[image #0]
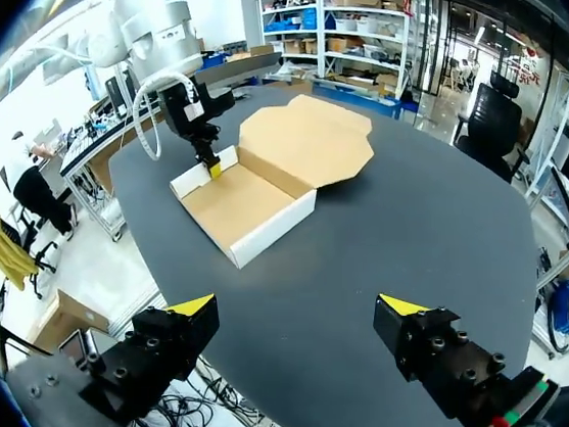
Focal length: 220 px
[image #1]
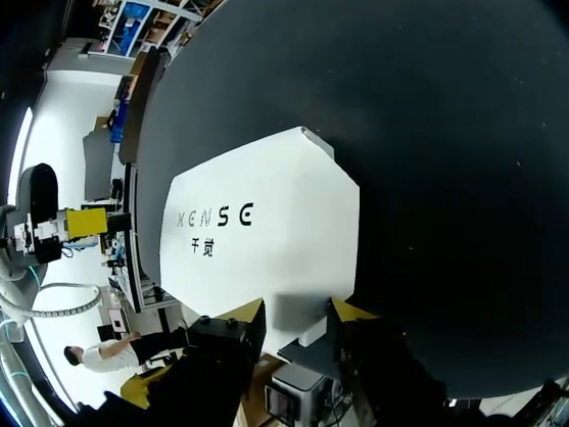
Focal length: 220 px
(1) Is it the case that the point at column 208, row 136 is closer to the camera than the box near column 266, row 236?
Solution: Nope.
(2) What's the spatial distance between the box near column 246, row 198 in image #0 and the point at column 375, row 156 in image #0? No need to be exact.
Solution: 11 inches.
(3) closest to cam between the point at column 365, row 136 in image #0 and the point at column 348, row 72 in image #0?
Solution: The point at column 365, row 136 in image #0.
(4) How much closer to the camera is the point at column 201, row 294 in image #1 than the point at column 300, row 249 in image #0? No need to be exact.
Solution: 4 inches.
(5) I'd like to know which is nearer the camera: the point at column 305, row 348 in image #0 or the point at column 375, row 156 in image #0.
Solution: The point at column 305, row 348 in image #0.
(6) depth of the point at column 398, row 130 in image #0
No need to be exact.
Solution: 19 inches.
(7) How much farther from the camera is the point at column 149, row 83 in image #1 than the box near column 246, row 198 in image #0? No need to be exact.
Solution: 47 inches.
